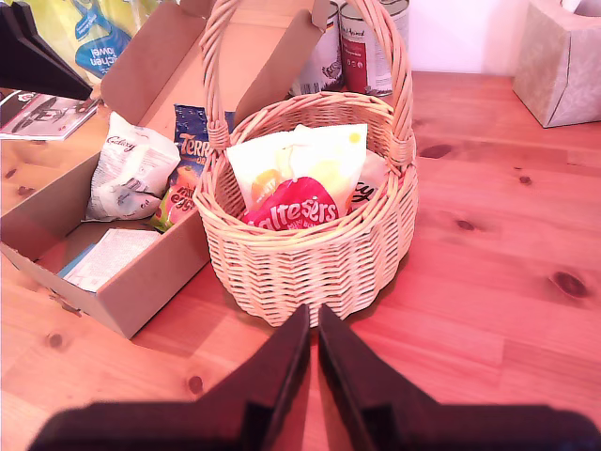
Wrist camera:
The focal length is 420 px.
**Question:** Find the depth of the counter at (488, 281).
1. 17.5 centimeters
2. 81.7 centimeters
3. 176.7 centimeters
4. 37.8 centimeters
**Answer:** 4

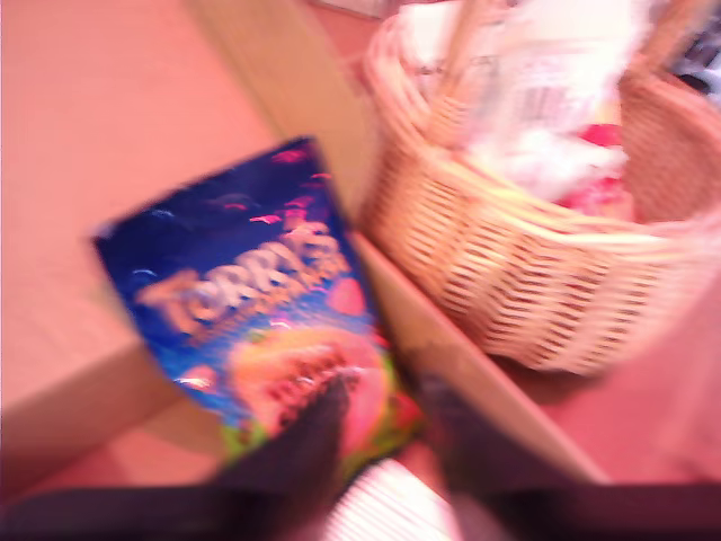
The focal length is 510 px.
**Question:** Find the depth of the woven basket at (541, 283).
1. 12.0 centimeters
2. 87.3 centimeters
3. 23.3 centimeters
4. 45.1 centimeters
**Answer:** 3

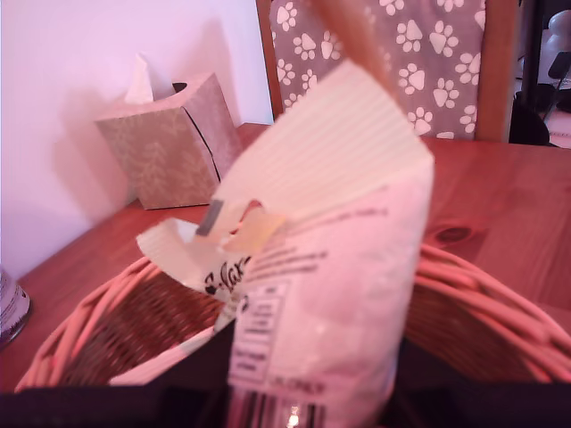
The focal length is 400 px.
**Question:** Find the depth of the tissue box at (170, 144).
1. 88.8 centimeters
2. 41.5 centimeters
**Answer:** 2

